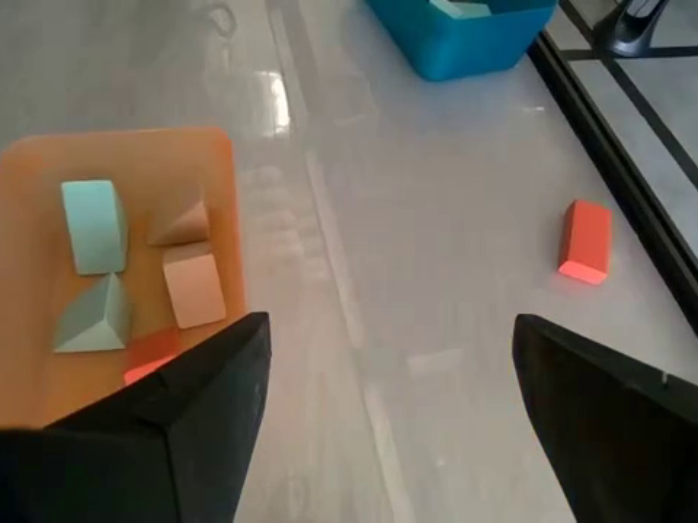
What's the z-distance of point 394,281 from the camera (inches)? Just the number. 12.8
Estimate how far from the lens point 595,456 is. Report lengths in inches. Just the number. 3.1
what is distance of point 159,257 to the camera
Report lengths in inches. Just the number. 12.3
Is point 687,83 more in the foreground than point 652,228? no
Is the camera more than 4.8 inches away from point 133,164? yes
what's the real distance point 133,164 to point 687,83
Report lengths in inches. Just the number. 90.2
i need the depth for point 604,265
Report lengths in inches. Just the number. 13.2
